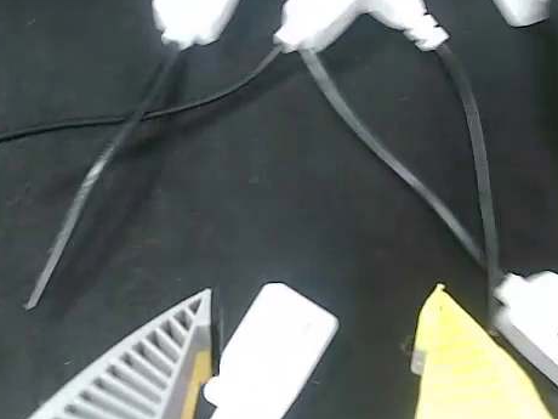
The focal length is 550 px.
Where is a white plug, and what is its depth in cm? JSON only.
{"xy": [271, 356], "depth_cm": 20.2}
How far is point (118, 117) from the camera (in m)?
0.241
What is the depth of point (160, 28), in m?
0.255
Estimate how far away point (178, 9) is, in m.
0.241
